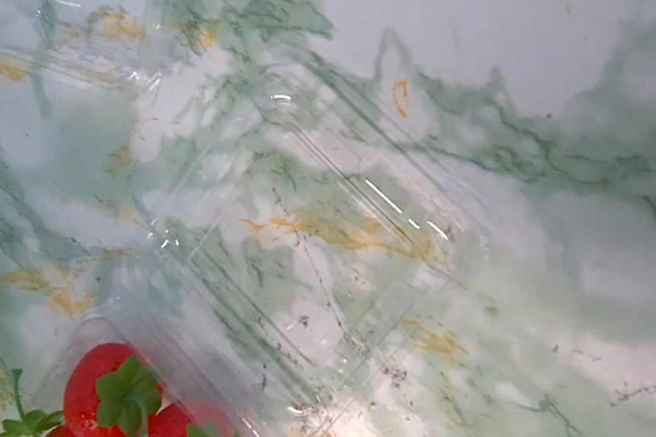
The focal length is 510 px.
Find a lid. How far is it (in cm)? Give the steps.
Location: (307, 241)
Endpoints: (168, 393), (386, 132)
Size in pixels = √((386 - 168)² + (393 - 132)²) = 340 px
Actual size ≈ 13.6 cm
Distance = focal length · actual size / size in pixels = 510 · 13.6 / 340 = 20.4 cm
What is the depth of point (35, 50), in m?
0.24
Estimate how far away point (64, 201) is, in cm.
23.8
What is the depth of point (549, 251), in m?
0.16
